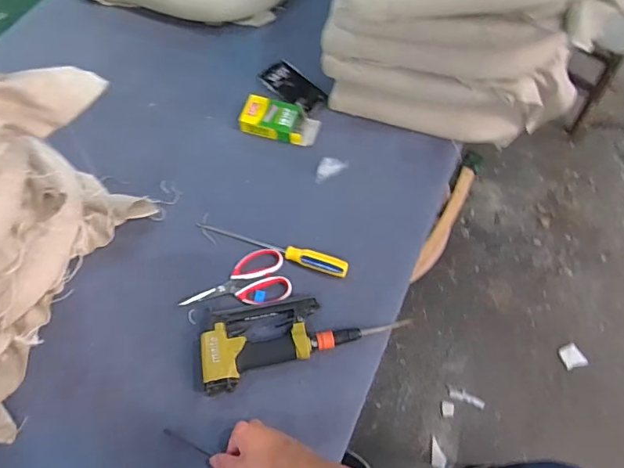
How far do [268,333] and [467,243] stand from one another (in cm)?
110.9

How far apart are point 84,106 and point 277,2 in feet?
2.18

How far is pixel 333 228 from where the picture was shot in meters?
0.87

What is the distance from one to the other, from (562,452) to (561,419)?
0.10 m

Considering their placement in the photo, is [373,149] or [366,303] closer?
[366,303]

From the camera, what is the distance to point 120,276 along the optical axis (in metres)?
0.81

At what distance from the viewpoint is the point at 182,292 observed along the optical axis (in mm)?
801

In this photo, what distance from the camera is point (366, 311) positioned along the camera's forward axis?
78.9 centimetres

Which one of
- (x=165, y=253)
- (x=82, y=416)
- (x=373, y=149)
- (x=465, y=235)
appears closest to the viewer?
(x=82, y=416)

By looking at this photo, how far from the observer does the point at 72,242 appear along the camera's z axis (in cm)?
81.3

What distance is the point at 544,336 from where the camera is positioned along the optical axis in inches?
57.45

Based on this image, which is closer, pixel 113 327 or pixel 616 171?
pixel 113 327

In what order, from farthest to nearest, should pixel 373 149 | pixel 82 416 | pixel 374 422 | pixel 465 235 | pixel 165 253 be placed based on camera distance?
pixel 465 235
pixel 374 422
pixel 373 149
pixel 165 253
pixel 82 416

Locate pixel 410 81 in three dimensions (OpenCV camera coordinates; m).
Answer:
(0.197, -0.303, 0.878)

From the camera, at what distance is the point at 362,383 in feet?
2.38

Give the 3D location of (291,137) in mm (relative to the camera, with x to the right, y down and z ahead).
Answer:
(-41, -201, 934)

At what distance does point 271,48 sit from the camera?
105.4 centimetres

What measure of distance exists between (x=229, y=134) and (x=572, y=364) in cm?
127.9

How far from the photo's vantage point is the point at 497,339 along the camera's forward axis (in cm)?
150.2

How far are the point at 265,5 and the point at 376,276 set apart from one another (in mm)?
731

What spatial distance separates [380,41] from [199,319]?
59.0cm

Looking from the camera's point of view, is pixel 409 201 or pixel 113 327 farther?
pixel 409 201

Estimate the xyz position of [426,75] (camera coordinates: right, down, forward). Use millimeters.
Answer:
(224, -310, 859)
